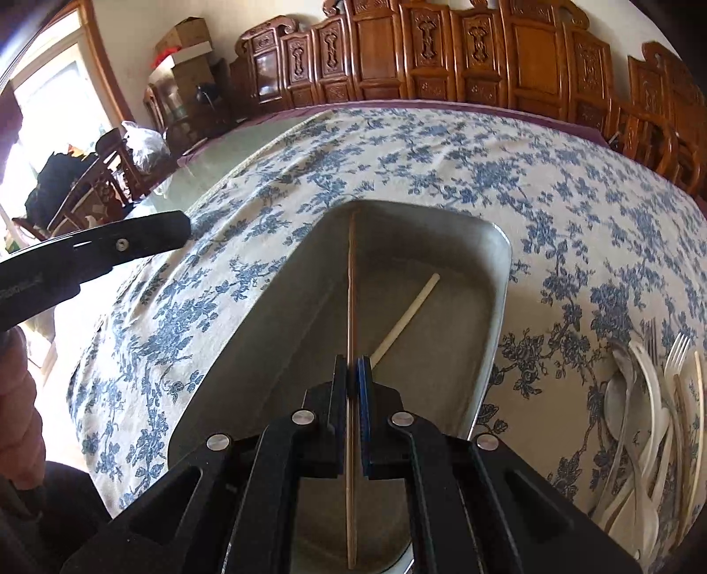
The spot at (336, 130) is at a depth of 45.3 centimeters.
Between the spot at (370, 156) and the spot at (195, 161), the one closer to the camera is the spot at (370, 156).
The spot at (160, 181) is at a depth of 123.9 centimeters.
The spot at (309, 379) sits 16.8 centimeters from the camera.
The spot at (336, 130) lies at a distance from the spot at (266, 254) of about 34.7 centimeters.
